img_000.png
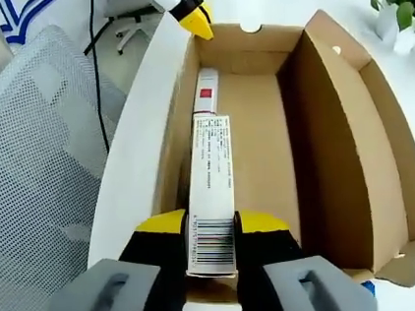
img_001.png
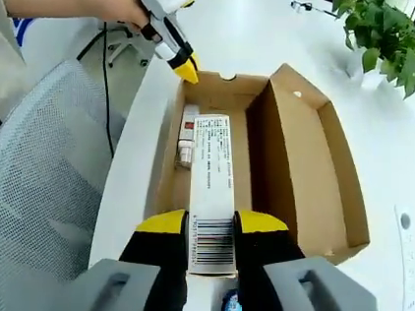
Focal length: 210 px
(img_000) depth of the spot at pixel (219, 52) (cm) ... 26
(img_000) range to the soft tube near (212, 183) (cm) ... 13
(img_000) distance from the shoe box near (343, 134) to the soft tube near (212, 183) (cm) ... 13
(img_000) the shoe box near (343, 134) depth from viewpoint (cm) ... 16
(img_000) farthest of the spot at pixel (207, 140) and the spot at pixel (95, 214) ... spot at pixel (95, 214)
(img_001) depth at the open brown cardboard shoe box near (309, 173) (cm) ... 27
